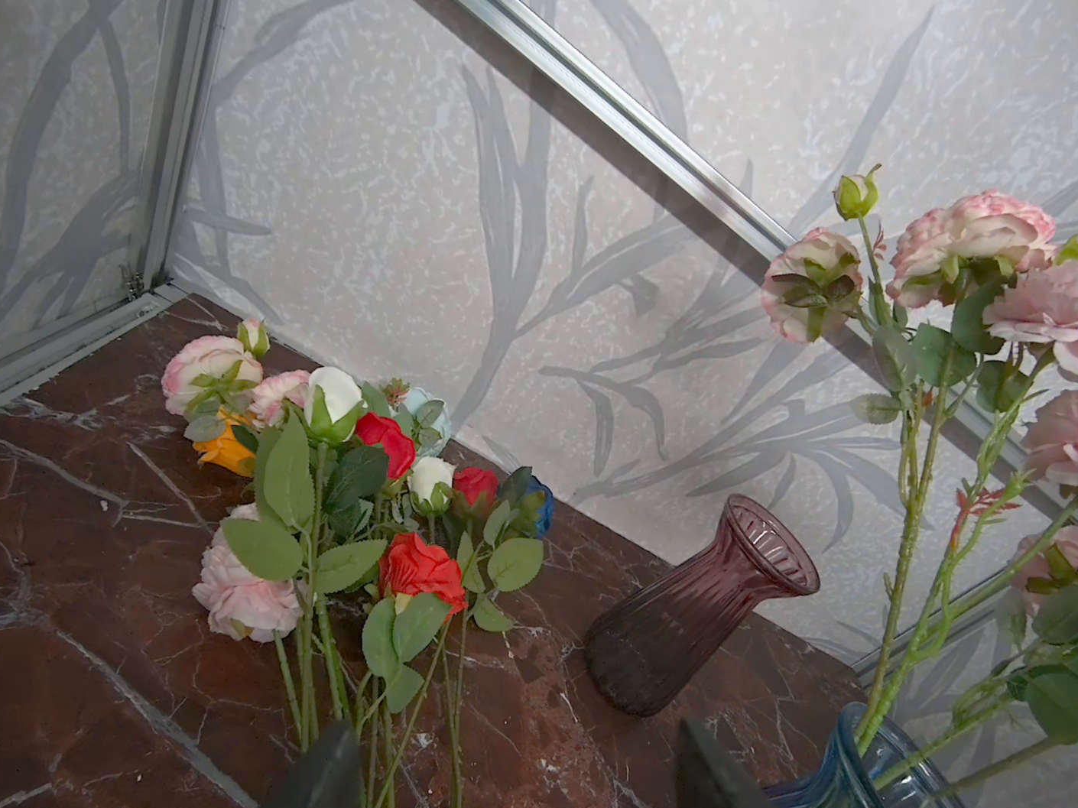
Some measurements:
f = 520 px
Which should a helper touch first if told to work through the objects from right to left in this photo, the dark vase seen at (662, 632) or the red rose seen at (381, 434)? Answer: the dark vase
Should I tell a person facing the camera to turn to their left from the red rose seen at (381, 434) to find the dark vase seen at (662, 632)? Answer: yes
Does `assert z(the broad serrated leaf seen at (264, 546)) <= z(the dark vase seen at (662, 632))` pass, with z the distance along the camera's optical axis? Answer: yes
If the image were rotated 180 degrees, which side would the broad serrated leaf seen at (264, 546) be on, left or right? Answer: right
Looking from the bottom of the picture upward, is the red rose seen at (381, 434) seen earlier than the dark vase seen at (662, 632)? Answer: no
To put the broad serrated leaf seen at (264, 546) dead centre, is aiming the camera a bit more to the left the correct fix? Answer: yes
